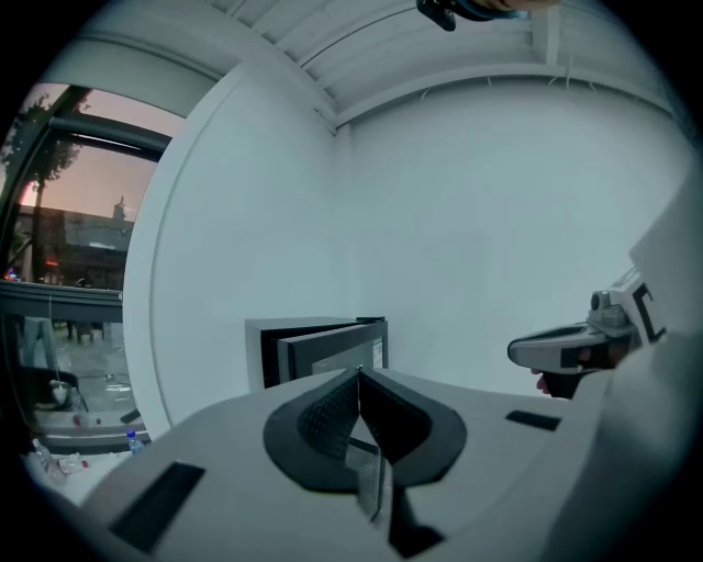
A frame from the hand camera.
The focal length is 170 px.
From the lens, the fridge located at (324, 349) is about 30 cm away.
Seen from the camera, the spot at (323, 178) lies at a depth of 106 cm.
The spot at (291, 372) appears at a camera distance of 23 cm.
